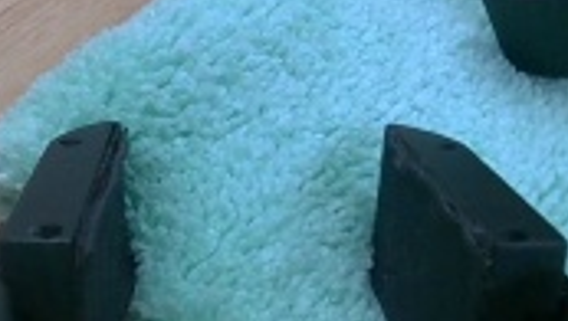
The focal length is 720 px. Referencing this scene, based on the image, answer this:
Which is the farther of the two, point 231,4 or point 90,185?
point 231,4

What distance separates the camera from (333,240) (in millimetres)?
100

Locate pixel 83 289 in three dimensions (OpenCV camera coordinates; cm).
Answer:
(-2.1, 1.3, 7.1)

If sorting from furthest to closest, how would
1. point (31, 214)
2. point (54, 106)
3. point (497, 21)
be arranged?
point (497, 21) → point (54, 106) → point (31, 214)

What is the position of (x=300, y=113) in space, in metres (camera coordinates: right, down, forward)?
(0.002, -0.007, 0.108)

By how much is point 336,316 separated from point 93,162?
38 millimetres

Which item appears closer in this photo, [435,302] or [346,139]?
[435,302]

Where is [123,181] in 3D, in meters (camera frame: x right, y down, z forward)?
(-0.021, 0.003, 0.090)

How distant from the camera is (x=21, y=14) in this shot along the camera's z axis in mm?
131

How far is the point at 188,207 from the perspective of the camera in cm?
9.7

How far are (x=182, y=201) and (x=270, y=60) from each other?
0.091 ft

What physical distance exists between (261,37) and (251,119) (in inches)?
0.59

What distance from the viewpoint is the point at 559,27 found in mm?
123

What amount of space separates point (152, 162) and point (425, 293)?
41 millimetres

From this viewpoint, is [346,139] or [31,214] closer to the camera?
[31,214]

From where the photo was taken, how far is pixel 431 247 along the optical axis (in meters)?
0.08

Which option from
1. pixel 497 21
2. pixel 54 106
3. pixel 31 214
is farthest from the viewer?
pixel 497 21

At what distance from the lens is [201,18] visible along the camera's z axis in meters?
0.11

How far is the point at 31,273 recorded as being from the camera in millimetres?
70

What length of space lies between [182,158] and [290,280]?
2.3cm

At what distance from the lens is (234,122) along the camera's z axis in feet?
0.34

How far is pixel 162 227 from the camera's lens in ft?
0.31

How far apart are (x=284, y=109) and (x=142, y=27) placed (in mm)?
25
